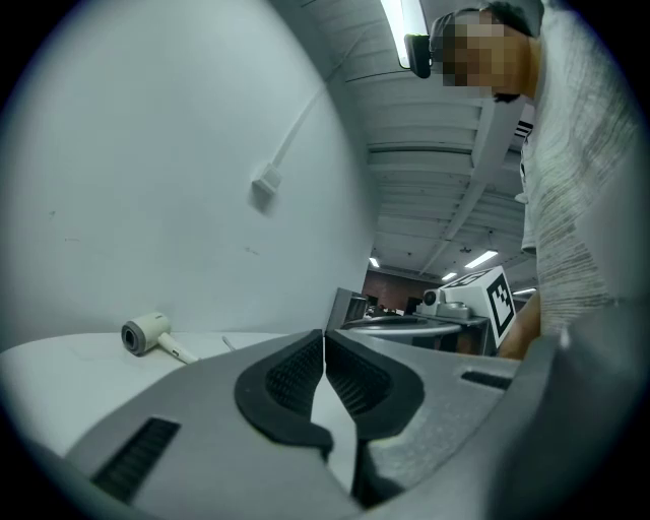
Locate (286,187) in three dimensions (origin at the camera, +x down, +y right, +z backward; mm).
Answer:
(-311, -159, -626)

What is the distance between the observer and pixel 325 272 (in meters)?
1.09

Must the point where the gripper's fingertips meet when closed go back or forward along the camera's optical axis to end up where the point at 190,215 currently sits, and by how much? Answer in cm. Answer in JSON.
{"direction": "forward", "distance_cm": 22.5}

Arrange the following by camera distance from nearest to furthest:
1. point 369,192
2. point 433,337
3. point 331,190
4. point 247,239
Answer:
point 433,337, point 247,239, point 331,190, point 369,192

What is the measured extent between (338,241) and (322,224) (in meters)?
0.29

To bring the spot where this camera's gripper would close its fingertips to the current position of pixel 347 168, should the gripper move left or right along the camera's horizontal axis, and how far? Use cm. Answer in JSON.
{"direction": "right", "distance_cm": 18.8}

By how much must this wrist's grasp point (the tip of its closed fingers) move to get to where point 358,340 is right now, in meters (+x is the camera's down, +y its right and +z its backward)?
(-0.003, 0.013, 0.024)

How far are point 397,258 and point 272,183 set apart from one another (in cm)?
447.7

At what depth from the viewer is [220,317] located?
45.9 centimetres

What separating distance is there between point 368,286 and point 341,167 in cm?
428.9

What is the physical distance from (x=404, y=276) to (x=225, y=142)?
16.346 ft

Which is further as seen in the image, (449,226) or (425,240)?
(425,240)

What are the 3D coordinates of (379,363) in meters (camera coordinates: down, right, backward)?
(0.051, 0.027, -0.063)

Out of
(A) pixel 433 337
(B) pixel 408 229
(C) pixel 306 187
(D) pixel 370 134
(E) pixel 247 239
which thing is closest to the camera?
(A) pixel 433 337

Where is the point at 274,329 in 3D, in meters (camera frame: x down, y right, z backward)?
(0.362, -0.245, -0.715)

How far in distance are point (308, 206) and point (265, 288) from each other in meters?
0.47

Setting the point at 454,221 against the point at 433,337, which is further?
the point at 454,221

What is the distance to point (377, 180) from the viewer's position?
2.01 meters

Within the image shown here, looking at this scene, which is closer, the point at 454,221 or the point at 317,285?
the point at 317,285

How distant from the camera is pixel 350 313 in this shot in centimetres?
143.0

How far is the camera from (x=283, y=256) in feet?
2.28

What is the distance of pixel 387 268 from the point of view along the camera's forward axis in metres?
4.66

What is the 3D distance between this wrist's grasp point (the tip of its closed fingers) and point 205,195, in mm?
486

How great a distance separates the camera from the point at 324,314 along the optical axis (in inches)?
47.40

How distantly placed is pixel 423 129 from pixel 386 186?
41.74 inches

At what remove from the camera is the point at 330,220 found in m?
1.02

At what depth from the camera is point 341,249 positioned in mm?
1273
